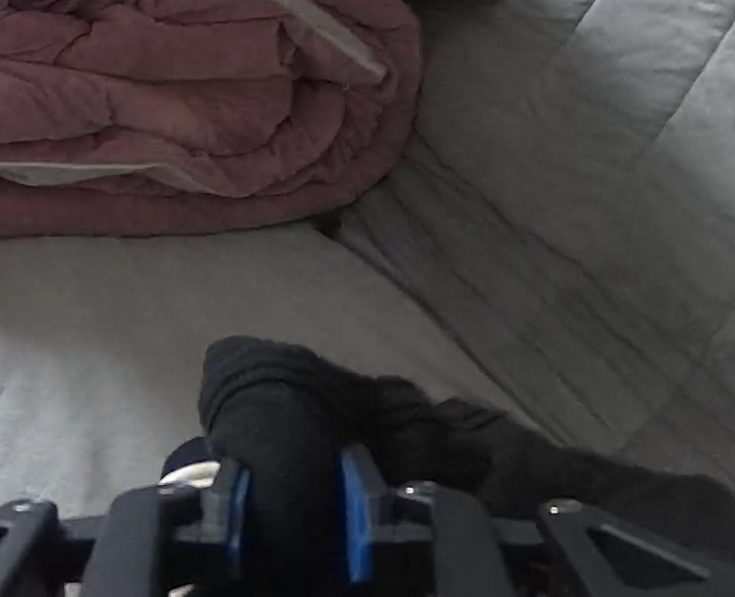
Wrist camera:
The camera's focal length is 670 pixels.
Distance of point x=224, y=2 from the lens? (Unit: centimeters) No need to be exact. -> The depth is 52 centimeters.
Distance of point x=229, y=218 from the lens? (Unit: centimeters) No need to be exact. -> The depth is 62 centimeters.
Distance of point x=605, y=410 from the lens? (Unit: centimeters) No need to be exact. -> The depth is 51 centimeters.
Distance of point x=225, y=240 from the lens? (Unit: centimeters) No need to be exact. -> The depth is 62 centimeters.
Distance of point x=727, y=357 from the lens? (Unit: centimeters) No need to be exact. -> The depth is 46 centimeters.
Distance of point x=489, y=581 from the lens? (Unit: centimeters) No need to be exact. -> The depth is 7 centimeters.
